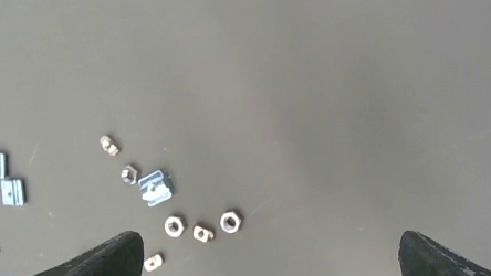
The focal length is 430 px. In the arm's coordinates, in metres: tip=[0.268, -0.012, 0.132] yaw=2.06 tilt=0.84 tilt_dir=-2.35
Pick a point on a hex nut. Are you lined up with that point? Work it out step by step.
Hex nut: at (200, 233)
Where the gripper would land if lowered straight down: (335, 200)
Gap right in the image ≈ -0.090 m
Gap up in the image ≈ -0.026 m
Image right, in the arm's axes = (cos(yaw), sin(yaw)) = (cos(2.06), sin(2.06)) = (-0.470, 0.883)
Image up, in the arm's axes = (-sin(yaw), cos(yaw)) = (-0.883, -0.470)
Move = gap right × image right + gap up × image up = -0.090 × (-0.470, 0.883) + (-0.026) × (-0.883, -0.470) = (0.065, -0.067) m
New position = tip + move = (0.268, -0.012) + (0.065, -0.067) = (0.333, -0.079) m
Length of the move = √(0.065² + (-0.067)²) = 0.093 m
Lined up (within 0.02 m)? 0.093 ≥ 0.02, so no
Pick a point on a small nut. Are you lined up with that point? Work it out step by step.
Small nut: at (176, 224)
Where the gripper would land if lowered straight down: (335, 200)
Gap right in the image ≈ -0.109 m
Gap up in the image ≈ -0.021 m
Image right, in the arm's axes = (cos(yaw), sin(yaw)) = (cos(2.06), sin(2.06)) = (-0.470, 0.883)
Image up, in the arm's axes = (-sin(yaw), cos(yaw)) = (-0.883, -0.470)
Move = gap right × image right + gap up × image up = -0.109 × (-0.470, 0.883) + (-0.021) × (-0.883, -0.470) = (0.070, -0.086) m
New position = tip + move = (0.268, -0.012) + (0.070, -0.086) = (0.338, -0.098) m
Length of the move = √(0.070² + (-0.086)²) = 0.111 m
Lined up (within 0.02 m)? 0.111 ≥ 0.02, so no
